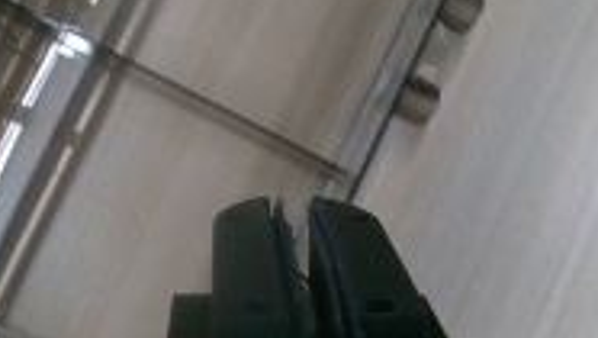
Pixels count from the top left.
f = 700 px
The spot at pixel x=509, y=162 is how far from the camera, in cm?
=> 19 cm
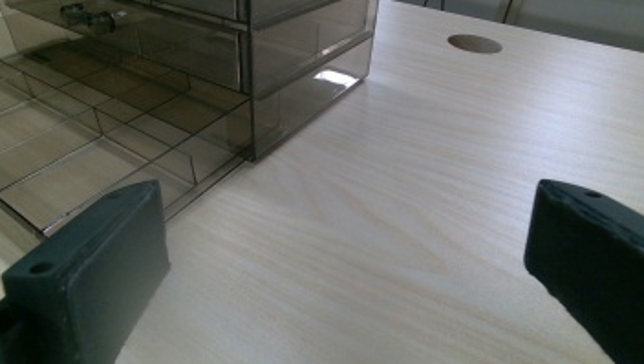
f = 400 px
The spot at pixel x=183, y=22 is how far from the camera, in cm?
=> 18 cm
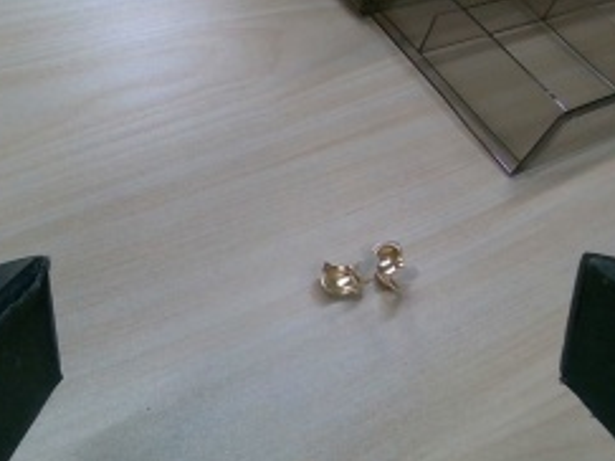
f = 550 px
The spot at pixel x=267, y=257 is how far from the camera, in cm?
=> 16 cm
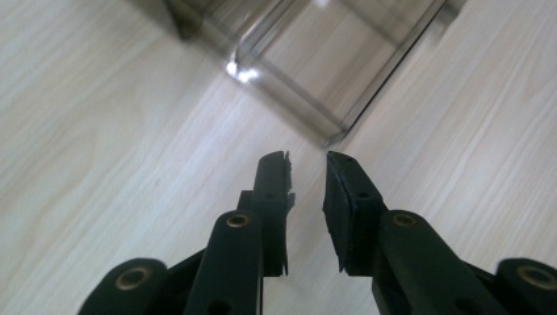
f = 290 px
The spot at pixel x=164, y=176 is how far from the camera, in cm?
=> 15 cm
